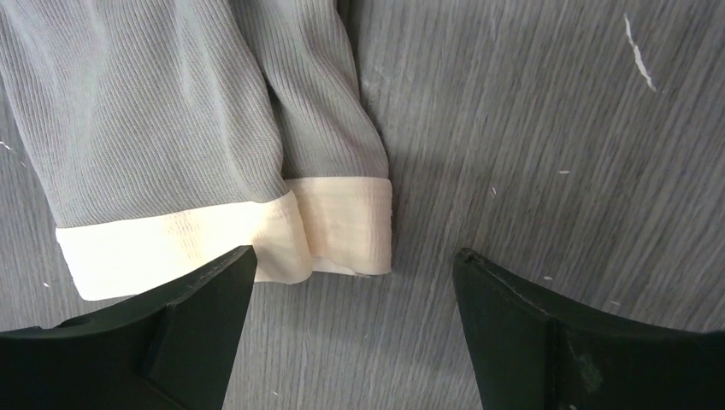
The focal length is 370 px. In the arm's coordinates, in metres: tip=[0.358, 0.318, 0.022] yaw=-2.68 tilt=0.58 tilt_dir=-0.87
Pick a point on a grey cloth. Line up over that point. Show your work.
Grey cloth: pixel (134, 74)
Where the gripper would land: (350, 254)
Error right in the image ≈ -0.084 m
Error up in the image ≈ 0.070 m
Image right, in the arm's axes = (cos(yaw), sin(yaw)) = (cos(-2.68), sin(-2.68)) = (-0.895, -0.445)
Image up, in the arm's axes = (-sin(yaw), cos(yaw)) = (0.445, -0.895)
Move = error right · image right + error up · image up = -0.084 · (-0.895, -0.445) + 0.070 · (0.445, -0.895) = (0.106, -0.025) m
Target = tip + move = (0.358, 0.318) + (0.106, -0.025) = (0.464, 0.293) m
Length of the move = √(0.106² + (-0.025)²) = 0.109 m
Already lined up (within 0.02 m)? 0.109 ≥ 0.02, so no
